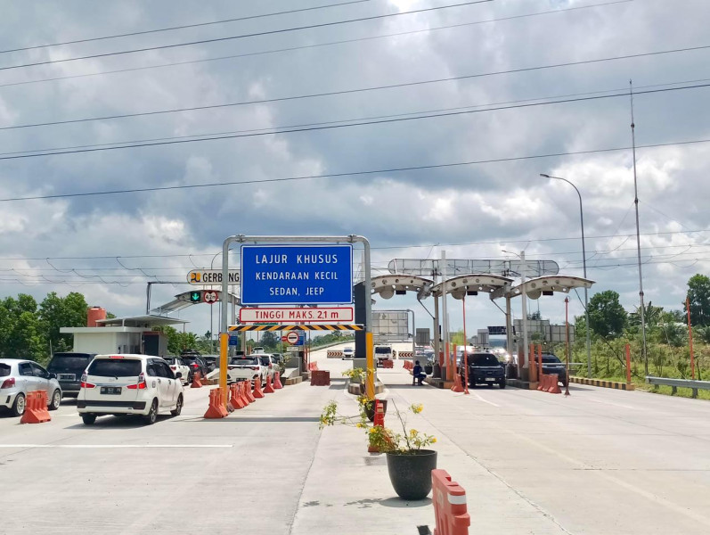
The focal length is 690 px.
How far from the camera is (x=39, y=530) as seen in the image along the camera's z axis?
6957mm

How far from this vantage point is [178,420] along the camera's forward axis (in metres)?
18.3

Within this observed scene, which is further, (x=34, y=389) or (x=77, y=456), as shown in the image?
(x=34, y=389)

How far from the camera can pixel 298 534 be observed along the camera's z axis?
684 cm

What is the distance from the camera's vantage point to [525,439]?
46.9 feet

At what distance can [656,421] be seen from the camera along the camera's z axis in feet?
60.3

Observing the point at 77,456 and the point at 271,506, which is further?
the point at 77,456

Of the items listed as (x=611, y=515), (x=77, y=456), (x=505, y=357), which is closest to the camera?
(x=611, y=515)

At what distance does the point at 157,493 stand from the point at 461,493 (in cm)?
511

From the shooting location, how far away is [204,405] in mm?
24375

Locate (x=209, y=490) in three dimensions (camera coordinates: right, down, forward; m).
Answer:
(-1.89, 2.90, 8.99)

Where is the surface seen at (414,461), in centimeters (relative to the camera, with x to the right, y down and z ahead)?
(70, 229, 816)

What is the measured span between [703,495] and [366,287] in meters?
12.4

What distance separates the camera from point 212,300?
4356cm

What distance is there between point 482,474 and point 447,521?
503 cm

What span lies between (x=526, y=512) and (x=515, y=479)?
206 cm

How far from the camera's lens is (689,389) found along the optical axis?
30.9 metres

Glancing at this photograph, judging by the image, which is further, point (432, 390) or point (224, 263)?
point (432, 390)

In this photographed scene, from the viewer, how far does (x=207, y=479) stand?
387 inches

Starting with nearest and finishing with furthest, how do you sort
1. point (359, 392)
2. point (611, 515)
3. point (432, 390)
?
point (611, 515)
point (359, 392)
point (432, 390)

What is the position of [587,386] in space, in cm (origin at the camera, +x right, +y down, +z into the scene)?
(1260, 645, 3747)

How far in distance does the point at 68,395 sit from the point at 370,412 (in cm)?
1504

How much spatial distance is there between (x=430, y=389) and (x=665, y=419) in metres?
16.6
